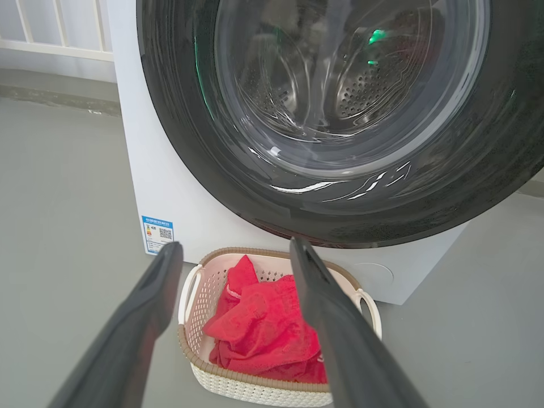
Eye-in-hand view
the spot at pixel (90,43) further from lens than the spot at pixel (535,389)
Yes.

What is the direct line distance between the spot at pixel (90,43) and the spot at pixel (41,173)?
46.9 cm.

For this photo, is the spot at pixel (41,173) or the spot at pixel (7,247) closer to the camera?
The spot at pixel (7,247).

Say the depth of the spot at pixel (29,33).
79.0 cm.

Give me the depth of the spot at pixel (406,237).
38.4 cm.

